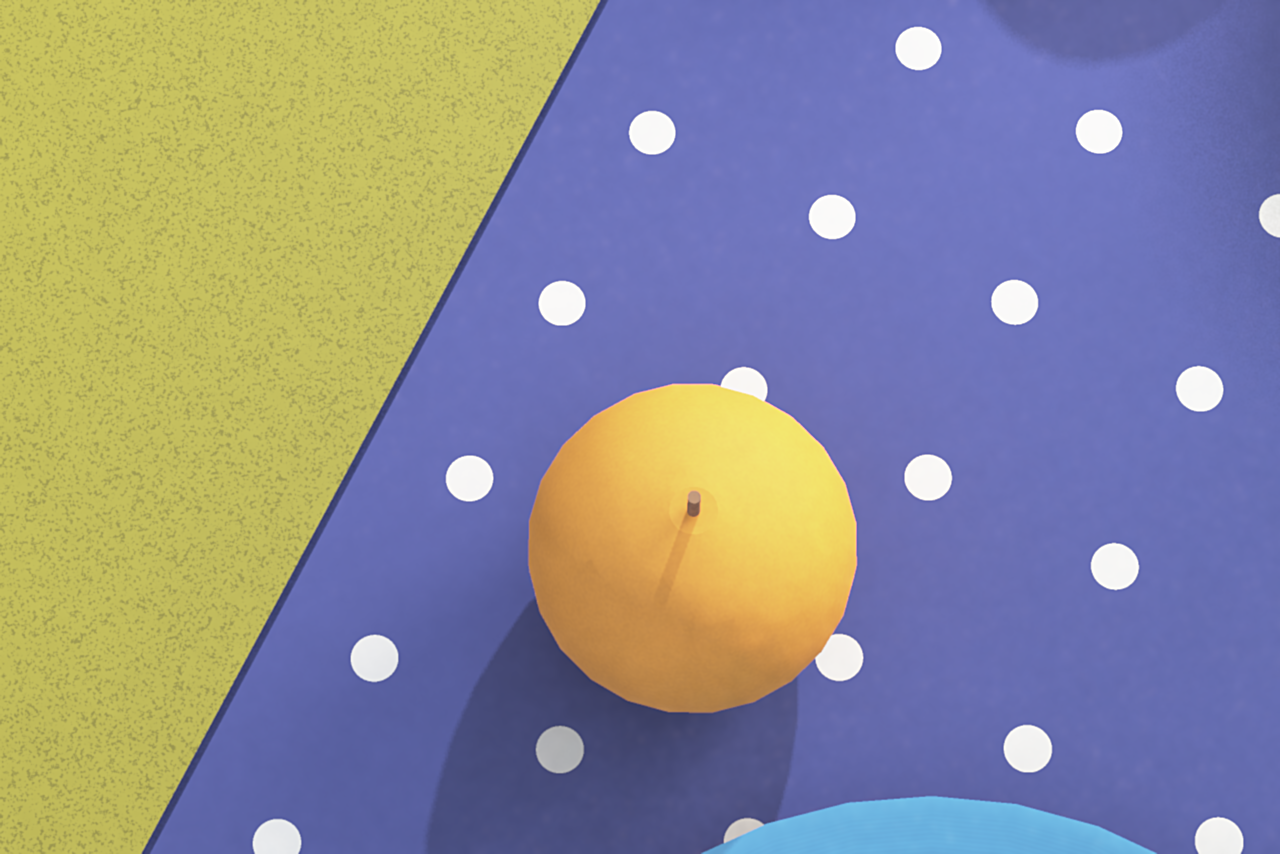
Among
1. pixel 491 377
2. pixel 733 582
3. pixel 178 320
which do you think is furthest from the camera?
pixel 178 320

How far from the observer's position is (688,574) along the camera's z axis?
0.692 m

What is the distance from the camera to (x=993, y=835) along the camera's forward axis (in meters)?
0.720

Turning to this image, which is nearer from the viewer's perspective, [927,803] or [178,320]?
[927,803]

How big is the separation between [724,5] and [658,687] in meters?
0.160

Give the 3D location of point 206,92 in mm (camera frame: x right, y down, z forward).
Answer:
(-198, -153, 1699)

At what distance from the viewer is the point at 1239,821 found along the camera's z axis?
736mm

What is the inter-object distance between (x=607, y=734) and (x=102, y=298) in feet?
3.175

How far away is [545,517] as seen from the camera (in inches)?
27.89

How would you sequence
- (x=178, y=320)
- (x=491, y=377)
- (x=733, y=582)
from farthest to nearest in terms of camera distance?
(x=178, y=320), (x=491, y=377), (x=733, y=582)

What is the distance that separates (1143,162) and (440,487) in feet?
0.529

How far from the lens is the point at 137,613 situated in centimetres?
163.3

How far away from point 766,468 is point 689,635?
3.5 cm

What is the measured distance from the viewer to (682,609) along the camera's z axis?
69.3cm

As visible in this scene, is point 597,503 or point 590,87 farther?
point 590,87

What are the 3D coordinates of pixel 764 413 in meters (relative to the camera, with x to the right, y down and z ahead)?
(0.024, -0.003, 0.710)

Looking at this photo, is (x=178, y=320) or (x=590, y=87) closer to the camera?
(x=590, y=87)

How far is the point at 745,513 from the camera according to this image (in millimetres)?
694

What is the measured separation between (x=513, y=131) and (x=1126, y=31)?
3.042ft

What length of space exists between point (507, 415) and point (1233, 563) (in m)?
0.150

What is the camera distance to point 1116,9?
783mm

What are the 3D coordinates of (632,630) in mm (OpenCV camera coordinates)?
(-1, 38, 696)

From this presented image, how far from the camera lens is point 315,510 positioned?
64.79 inches
